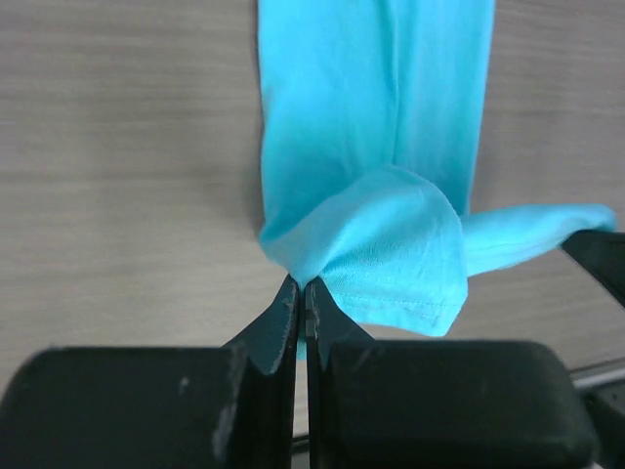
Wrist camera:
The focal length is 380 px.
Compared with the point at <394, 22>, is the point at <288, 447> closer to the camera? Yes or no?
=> Yes.
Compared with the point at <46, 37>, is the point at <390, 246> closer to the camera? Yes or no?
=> Yes.
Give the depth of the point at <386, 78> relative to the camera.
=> 284 millimeters.
